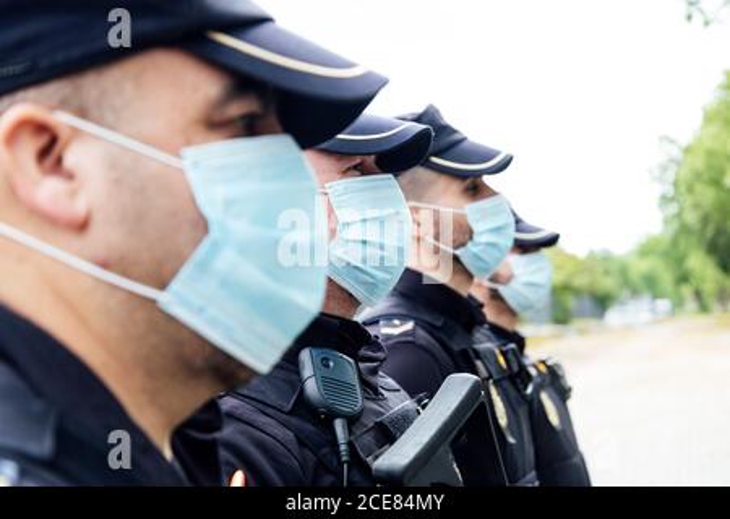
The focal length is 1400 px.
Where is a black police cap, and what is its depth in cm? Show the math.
Pixel: (383, 141)
Opposite edges: (317, 146), (430, 145)
Size in pixels = sqrt((430 - 317)^2 + (146 - 145)^2) = 113 px
Real size: about 11.2 cm
Distance from the camera = focal length * real size / size in pixels = 1400 * 11.2 / 113 = 138.8 cm
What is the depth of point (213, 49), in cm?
92.3
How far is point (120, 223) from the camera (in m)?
0.90
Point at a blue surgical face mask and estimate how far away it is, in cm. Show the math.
Pixel: (369, 235)
Opposite edges: (369, 175), (369, 305)
Size in pixels = 305 - 175 = 130 px
Real size: about 12.5 cm
Distance from the camera = focal length * real size / size in pixels = 1400 * 12.5 / 130 = 134.6 cm
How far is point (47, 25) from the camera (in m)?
0.90
